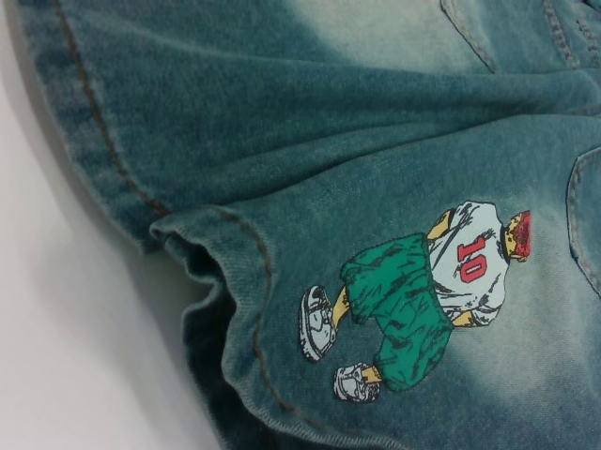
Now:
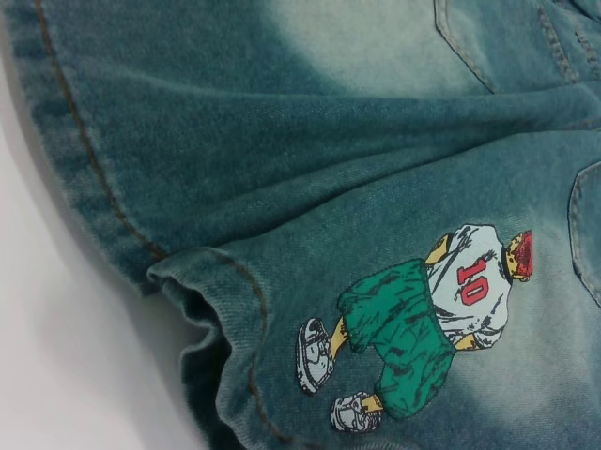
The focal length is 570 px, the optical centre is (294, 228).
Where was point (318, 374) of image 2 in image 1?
[321, 342]
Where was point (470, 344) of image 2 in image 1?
[467, 321]
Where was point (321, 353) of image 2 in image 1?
[324, 322]
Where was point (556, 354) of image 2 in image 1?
[552, 335]
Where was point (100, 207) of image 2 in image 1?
[102, 162]
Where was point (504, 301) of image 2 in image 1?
[502, 280]
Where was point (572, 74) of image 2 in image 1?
[573, 61]
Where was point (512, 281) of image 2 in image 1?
[509, 261]
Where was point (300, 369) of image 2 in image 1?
[303, 336]
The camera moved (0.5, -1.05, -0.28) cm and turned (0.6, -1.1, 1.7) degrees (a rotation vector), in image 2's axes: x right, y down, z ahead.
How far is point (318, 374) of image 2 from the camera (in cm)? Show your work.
In image 1: (321, 342)
Lens distortion: small
Without the rotation = (321, 342) rotated by (-0.6, 1.1, -1.7) degrees = (336, 347)
Shift in y = 347 - 374 = -27 px
Pixels from centre = 347 - 228 = 119 px
Depth = (focal length · move down - pixels from centre · move ahead) / shift = (570 · (-1.05) - 119 · (-0.28)) / (-27) = (-598.5 - (-33.32)) / (-27) = -565.18 / (-27) = 20.9 cm
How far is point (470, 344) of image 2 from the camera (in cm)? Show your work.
In image 1: (467, 321)
Lens distortion: small
Without the rotation = (467, 321) rotated by (-0.6, 1.1, -1.7) degrees = (482, 322)
Shift in y = 322 - 344 = -22 px
Pixels from centre = 322 - 228 = 94 px
Depth = (focal length · move down - pixels from centre · move ahead) / shift = (570 · (-1.05) - 94 · (-0.28)) / (-22) = (-598.5 - (-26.32)) / (-22) = -572.18 / (-22) = 26.0 cm
